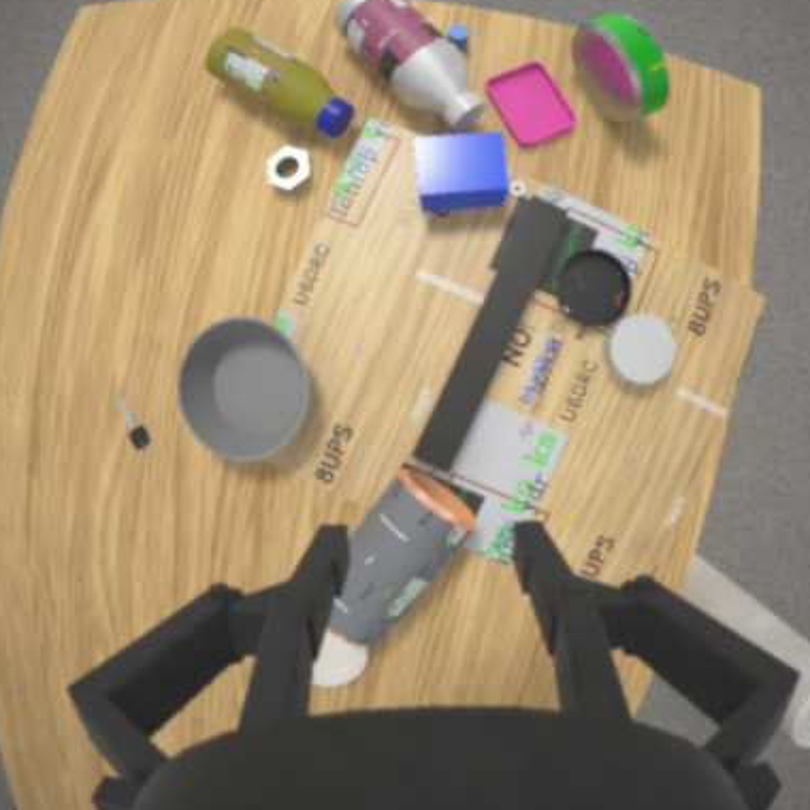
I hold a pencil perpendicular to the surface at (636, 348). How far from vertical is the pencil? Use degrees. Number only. 0
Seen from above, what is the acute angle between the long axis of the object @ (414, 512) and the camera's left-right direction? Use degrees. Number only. 54
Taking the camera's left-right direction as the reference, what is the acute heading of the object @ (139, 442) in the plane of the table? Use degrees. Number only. 60
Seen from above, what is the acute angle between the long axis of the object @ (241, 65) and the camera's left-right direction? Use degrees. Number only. 38
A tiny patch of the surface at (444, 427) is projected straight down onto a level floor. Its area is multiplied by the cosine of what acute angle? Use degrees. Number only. 0
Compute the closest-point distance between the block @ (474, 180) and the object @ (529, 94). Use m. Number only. 0.018
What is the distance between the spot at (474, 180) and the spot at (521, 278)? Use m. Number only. 0.078
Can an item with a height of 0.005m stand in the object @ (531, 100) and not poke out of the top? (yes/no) yes
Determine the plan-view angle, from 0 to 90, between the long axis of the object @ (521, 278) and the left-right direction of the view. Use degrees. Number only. 65
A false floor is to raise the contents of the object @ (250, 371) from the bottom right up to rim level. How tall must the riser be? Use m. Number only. 0.036
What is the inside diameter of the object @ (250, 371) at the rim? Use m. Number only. 0.098
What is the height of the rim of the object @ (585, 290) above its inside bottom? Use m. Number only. 0.010
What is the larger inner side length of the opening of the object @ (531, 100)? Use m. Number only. 0.062
